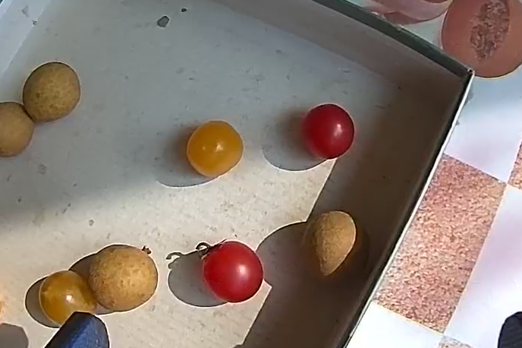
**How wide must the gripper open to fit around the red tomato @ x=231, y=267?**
roughly 2.1 cm

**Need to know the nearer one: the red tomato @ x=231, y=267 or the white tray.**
the red tomato

